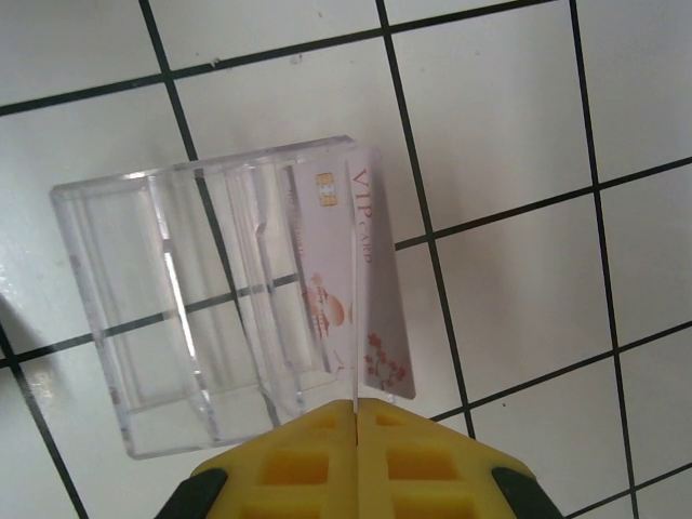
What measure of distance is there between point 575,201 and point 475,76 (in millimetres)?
88

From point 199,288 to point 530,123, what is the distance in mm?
185

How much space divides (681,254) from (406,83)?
0.197 meters

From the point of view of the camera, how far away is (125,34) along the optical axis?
0.574 feet

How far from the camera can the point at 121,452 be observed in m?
0.202

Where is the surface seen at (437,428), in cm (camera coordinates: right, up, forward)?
(1.6, -2.9, 7.4)

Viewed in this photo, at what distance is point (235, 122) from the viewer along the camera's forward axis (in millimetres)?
189

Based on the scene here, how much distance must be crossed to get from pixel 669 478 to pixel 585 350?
12.1 centimetres

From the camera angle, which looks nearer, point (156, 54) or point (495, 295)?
point (156, 54)

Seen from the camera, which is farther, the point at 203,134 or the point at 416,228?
the point at 416,228

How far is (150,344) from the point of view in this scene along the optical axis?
19.6cm

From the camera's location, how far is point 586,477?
10.48 inches

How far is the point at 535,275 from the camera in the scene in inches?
9.23

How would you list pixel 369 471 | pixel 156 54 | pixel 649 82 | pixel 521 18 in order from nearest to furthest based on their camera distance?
pixel 369 471 < pixel 156 54 < pixel 521 18 < pixel 649 82

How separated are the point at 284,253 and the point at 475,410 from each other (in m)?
0.140

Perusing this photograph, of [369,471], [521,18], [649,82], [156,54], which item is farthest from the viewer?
[649,82]

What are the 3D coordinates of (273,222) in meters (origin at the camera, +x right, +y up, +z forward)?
(-0.034, 0.019, 0.199)

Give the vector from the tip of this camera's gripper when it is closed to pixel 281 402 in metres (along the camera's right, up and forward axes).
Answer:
(-0.034, -0.035, 0.122)

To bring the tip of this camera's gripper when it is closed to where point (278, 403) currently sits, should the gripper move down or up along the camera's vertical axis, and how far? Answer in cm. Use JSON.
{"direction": "down", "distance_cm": 3.6}

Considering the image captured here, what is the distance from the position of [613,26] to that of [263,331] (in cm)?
23.8

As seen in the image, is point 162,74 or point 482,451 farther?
point 162,74

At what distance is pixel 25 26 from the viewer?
0.168 meters

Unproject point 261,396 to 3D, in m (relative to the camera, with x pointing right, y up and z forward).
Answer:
(-0.042, -0.066, 0.212)

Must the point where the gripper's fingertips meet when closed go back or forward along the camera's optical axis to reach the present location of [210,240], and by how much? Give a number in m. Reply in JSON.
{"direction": "forward", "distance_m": 0.102}

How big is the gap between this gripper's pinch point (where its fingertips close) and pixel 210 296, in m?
0.126

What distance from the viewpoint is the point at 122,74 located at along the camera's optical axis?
0.177 meters

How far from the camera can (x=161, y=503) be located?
21.1cm
